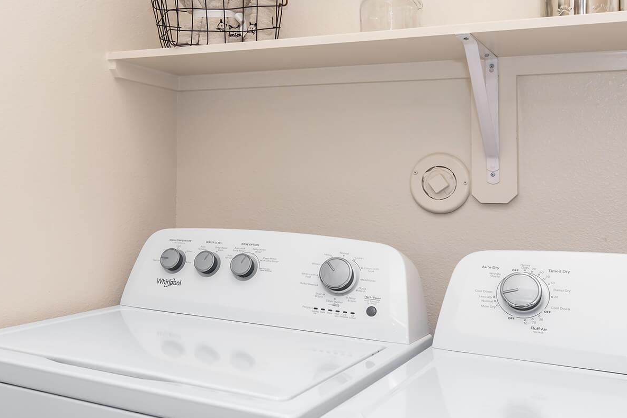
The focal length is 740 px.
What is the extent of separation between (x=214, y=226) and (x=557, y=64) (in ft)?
2.78

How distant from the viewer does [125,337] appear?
1.24 m

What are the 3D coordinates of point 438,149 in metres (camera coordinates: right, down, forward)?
(0.26, -0.13, 1.62)

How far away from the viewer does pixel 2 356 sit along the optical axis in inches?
42.2

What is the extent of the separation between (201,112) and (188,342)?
0.79 metres

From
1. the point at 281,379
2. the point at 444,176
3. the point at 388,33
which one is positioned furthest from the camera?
the point at 444,176

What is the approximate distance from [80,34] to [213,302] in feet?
2.05

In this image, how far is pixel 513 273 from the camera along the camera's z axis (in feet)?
4.10

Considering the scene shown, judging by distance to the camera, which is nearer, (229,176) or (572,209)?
(572,209)

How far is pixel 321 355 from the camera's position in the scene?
1.18m

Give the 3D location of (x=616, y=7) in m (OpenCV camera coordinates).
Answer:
(0.51, -0.34, 1.34)

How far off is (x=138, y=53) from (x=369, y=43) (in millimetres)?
497

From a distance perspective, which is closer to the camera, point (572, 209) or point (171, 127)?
point (572, 209)

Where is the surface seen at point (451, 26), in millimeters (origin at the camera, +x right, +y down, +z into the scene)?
(233, -313, 1315)

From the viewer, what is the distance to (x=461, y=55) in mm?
1547

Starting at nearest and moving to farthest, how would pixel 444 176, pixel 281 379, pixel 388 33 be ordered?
pixel 281 379, pixel 388 33, pixel 444 176

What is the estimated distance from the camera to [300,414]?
86cm

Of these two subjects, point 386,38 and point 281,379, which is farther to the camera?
point 386,38

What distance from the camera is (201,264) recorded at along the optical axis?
4.87 feet

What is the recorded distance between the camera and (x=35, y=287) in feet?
4.53

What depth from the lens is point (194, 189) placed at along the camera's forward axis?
1872 millimetres

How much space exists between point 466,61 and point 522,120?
19 cm

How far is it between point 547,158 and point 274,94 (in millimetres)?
624
